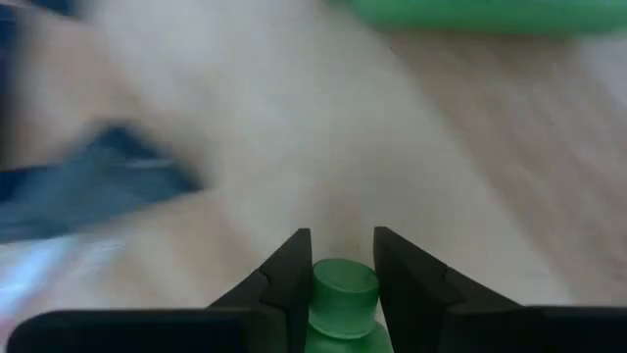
Is pixel (464, 220) further away from the camera than pixel (55, 269)? Answer yes or no. -> No
Pixel (396, 168) is less than 3 inches from camera, true? Answer yes or no. -> No
Is the distance from the camera to pixel (530, 206) greater than the distance to pixel (92, 286)? Answer yes or no. -> No
What's farther from the viewpoint: pixel (189, 266) or pixel (137, 161)? -> Pixel (189, 266)
Can you estimate how far pixel (530, 206) is from pixel (189, 266) (inches)? -> Around 5.9 inches
How long would a straight line from pixel (396, 168) to pixel (137, 161) be (inches)? -> Around 4.2 inches
